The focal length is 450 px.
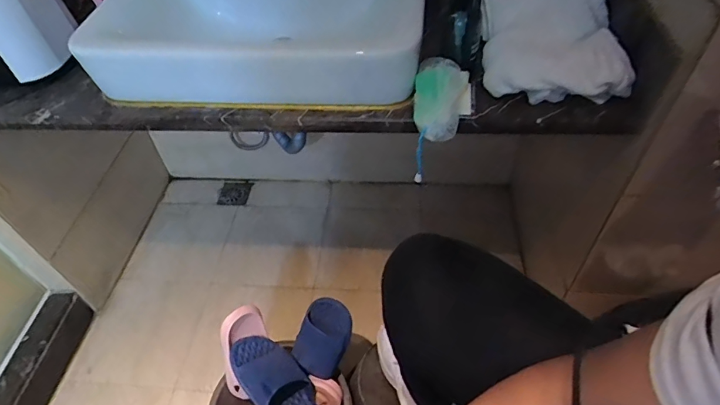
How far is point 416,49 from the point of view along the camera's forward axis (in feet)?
2.246

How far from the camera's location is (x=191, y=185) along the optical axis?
1538 mm

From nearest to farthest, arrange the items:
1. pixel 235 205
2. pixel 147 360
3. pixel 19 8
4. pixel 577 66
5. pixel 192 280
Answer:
pixel 577 66 → pixel 19 8 → pixel 147 360 → pixel 192 280 → pixel 235 205

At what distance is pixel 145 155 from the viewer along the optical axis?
4.700ft

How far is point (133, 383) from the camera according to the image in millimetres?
1106

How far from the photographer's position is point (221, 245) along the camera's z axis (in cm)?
137.4

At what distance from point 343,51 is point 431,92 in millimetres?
176

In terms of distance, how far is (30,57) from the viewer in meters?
0.751

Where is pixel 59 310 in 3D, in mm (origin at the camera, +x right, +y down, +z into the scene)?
(-757, 272, 1139)

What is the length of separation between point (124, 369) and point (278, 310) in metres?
0.399

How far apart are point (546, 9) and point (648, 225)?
42.3 centimetres

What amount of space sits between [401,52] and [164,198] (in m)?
1.096

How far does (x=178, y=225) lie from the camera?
1422 mm

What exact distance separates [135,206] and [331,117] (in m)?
0.950

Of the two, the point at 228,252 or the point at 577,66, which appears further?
the point at 228,252

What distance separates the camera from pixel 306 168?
1547 mm

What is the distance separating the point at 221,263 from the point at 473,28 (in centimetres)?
97.5

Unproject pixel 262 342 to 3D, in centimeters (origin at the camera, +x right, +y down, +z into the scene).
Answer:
(-19.1, 27.3, 88.4)

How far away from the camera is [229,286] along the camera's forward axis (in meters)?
1.278

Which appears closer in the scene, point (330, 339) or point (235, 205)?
point (330, 339)

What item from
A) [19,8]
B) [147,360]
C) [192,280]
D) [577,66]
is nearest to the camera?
[577,66]

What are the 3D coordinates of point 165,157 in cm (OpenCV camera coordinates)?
(-66.1, -15.4, 153.7)

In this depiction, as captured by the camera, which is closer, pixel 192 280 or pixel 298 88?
pixel 298 88
